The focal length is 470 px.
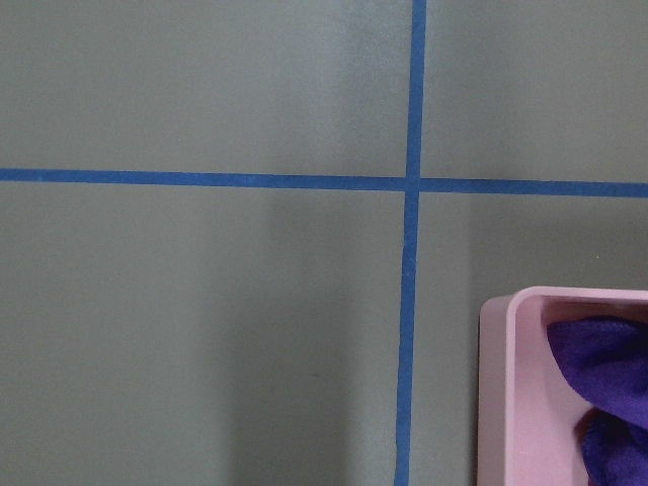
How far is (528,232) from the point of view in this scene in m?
0.33

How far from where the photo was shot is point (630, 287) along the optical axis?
0.32 meters

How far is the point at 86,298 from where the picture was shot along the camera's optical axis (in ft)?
1.18

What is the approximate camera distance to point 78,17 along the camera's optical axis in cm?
37.8

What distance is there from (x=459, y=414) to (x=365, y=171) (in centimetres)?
18.4

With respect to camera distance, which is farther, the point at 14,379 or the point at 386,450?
the point at 14,379

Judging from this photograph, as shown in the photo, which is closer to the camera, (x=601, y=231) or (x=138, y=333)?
(x=601, y=231)

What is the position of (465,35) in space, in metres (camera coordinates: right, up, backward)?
(0.103, 0.151, -0.343)

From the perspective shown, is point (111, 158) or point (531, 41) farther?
point (111, 158)

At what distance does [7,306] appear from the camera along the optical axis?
36.7 centimetres

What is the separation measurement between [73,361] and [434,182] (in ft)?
1.00

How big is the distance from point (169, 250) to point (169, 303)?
4.0 centimetres

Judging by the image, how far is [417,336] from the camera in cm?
33.2

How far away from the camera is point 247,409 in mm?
341

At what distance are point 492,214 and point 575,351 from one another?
0.343 feet

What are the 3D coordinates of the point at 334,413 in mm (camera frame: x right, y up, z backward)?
(7, -123, -334)

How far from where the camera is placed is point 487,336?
289mm

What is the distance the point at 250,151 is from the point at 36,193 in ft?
0.58

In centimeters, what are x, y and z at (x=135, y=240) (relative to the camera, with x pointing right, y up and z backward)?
(-14.6, 0.1, -35.9)

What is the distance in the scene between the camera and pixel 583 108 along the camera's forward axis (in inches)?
13.00

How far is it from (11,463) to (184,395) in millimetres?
149
